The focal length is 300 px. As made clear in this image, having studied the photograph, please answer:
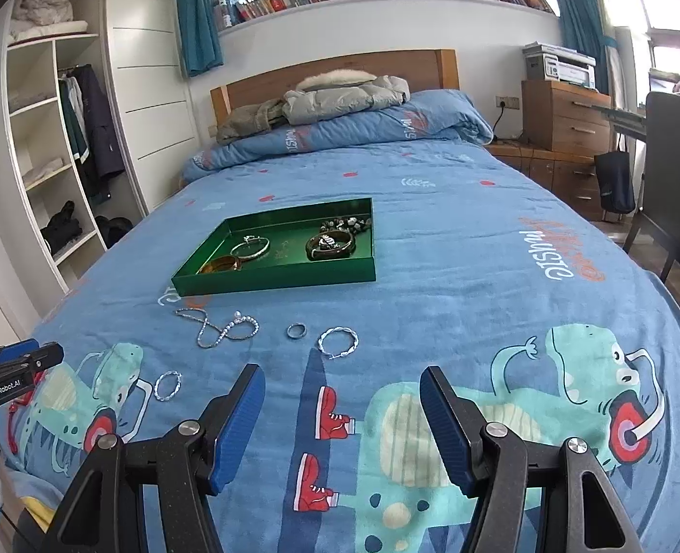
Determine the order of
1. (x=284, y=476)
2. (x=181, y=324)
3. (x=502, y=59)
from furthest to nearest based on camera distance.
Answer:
(x=502, y=59) > (x=181, y=324) > (x=284, y=476)

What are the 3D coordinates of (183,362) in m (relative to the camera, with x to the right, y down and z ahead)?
(-0.181, 0.097, 0.300)

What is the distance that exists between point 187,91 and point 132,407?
2.182 m

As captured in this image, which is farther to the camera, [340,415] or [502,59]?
[502,59]

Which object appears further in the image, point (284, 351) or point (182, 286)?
point (182, 286)

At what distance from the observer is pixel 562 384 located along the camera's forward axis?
0.194m

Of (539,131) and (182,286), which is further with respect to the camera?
(539,131)

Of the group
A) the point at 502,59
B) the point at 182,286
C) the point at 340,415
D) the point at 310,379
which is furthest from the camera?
the point at 502,59

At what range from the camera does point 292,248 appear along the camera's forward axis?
0.473 m

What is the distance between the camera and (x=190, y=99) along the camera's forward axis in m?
1.661

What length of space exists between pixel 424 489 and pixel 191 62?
7.406 ft

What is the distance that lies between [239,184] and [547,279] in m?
0.969

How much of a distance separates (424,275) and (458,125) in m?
1.181

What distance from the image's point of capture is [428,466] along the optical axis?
0.569 feet

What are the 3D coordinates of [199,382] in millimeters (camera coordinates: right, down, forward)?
(-147, 109, 273)

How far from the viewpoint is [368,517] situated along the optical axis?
0.151 metres

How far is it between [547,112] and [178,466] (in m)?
1.914

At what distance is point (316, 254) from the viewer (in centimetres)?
42.4

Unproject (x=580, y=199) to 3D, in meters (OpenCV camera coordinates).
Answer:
(1.458, -0.496, 1.328)

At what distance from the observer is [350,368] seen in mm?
261

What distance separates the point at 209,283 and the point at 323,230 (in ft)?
0.690

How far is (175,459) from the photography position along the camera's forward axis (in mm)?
58

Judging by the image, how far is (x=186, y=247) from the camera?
0.575 m
